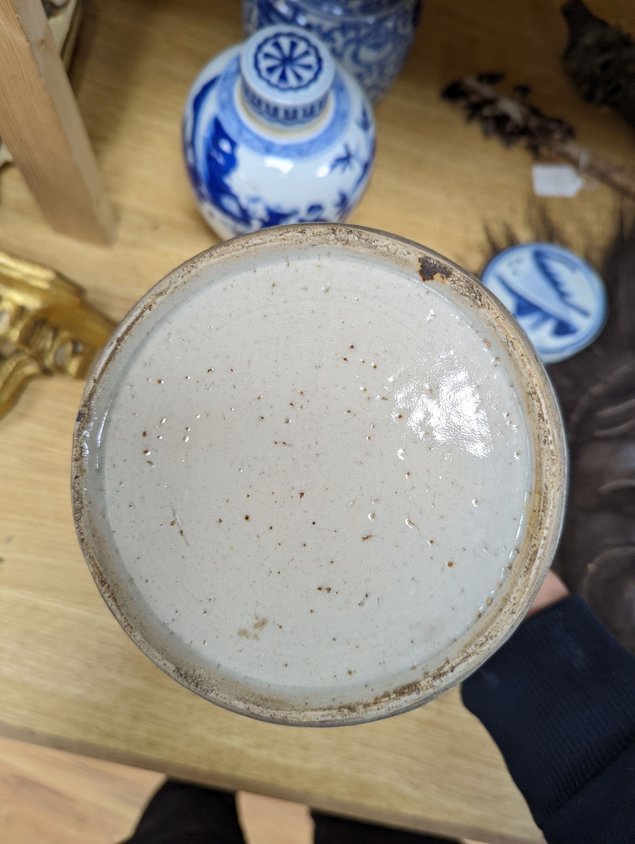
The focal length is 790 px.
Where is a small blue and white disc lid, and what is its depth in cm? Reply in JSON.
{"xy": [550, 297], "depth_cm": 40.4}
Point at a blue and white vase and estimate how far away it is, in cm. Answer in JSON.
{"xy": [277, 134], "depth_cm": 32.4}
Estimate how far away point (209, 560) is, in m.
0.264
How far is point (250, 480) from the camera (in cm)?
26.8
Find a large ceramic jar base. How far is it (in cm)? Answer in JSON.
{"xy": [319, 474], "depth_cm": 26.8}
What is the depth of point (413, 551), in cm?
26.4
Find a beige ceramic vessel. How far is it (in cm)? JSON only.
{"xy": [537, 514], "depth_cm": 26.3}
